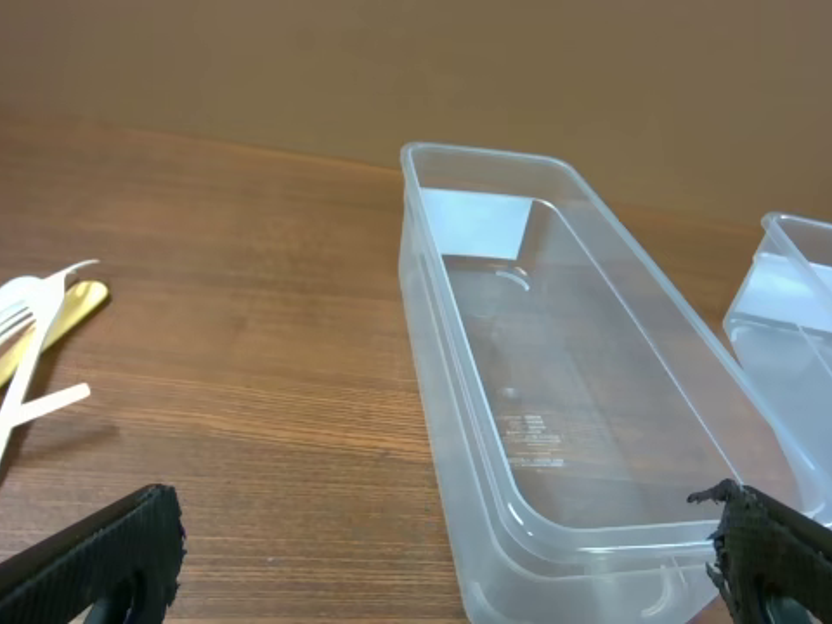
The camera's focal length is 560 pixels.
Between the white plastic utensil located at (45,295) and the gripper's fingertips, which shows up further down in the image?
The gripper's fingertips.

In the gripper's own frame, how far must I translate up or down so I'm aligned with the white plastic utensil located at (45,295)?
2.5 in down.

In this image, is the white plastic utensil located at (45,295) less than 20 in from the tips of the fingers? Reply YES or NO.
YES.

